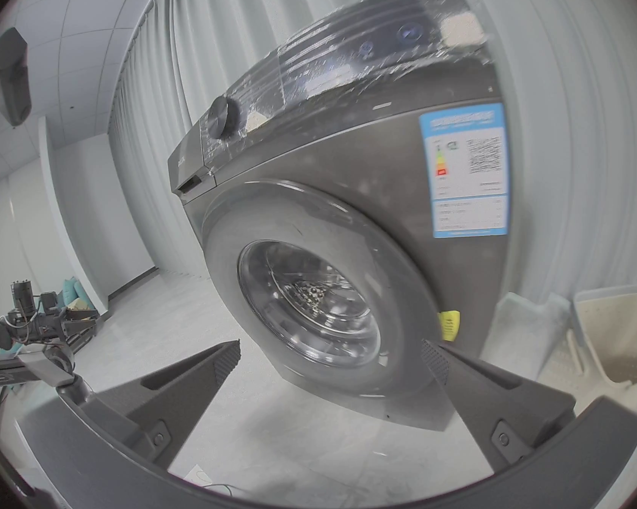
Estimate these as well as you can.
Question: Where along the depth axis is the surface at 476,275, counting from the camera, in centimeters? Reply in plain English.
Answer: The range from the camera to the surface at 476,275 is 16.3 cm.

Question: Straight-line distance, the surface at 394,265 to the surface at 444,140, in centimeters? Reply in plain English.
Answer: The 3D distance between the surface at 394,265 and the surface at 444,140 comes to 13.0 cm.

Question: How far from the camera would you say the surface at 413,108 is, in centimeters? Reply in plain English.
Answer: The distance between the lens and the surface at 413,108 is 12.2 cm.

